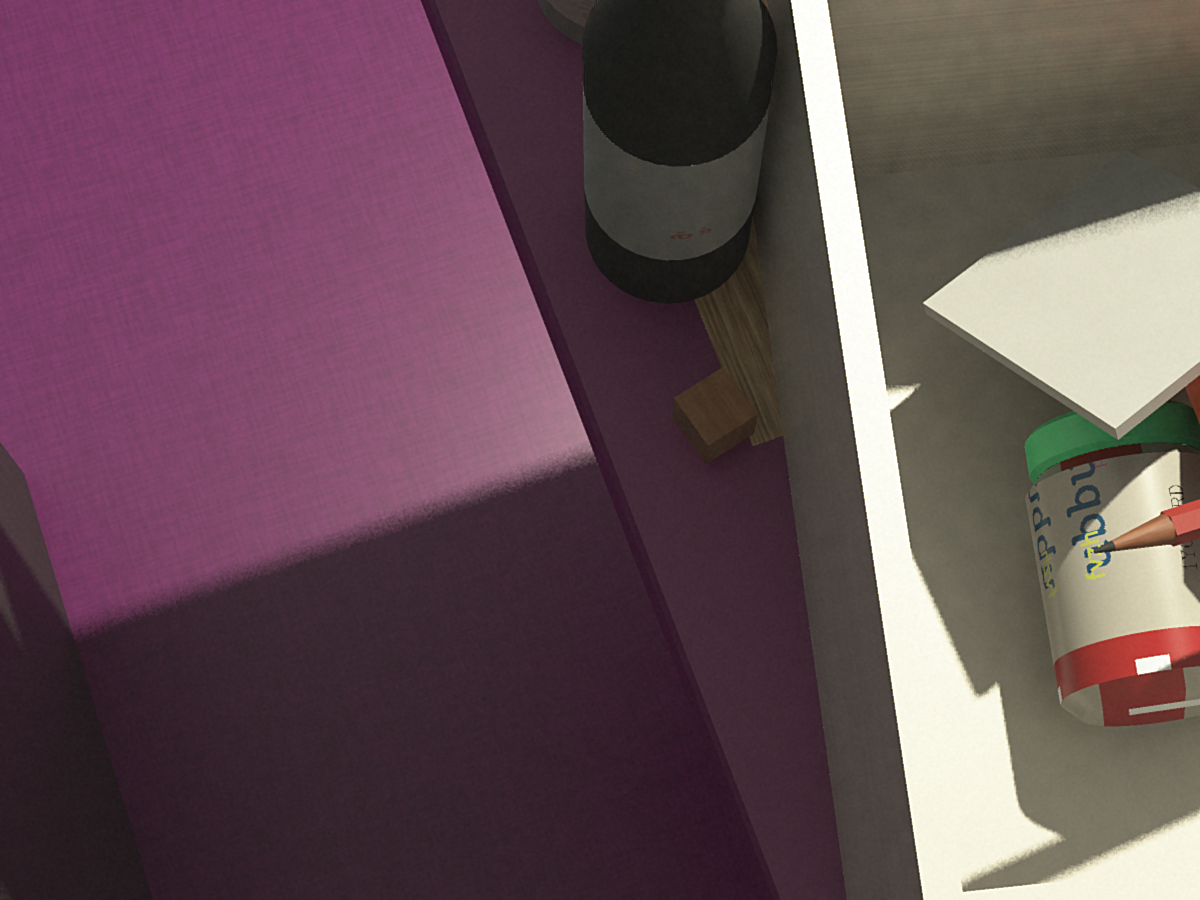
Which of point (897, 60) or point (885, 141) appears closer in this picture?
point (897, 60)

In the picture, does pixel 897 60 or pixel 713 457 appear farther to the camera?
pixel 713 457

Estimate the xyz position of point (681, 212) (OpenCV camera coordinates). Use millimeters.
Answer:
(27, -78, 774)

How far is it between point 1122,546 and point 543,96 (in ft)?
1.003

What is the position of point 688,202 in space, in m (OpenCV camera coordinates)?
(0.029, -0.080, 0.767)

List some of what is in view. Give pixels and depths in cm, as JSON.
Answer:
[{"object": "cube", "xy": [714, 415], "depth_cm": 81.5}, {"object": "jar", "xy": [1124, 596], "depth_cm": 75.0}]

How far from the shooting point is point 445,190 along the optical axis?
168.2 centimetres

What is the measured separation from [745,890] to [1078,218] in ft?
2.690

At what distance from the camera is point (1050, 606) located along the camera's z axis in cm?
77.4

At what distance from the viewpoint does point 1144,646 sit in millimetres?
744

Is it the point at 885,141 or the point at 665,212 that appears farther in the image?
the point at 885,141

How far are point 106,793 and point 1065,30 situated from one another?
916 millimetres

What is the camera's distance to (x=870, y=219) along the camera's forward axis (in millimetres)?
857

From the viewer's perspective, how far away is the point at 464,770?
155.2 cm

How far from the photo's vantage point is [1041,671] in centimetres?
80.5

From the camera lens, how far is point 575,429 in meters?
1.626

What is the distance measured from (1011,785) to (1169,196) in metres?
0.203

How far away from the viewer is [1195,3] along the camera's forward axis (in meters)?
0.762
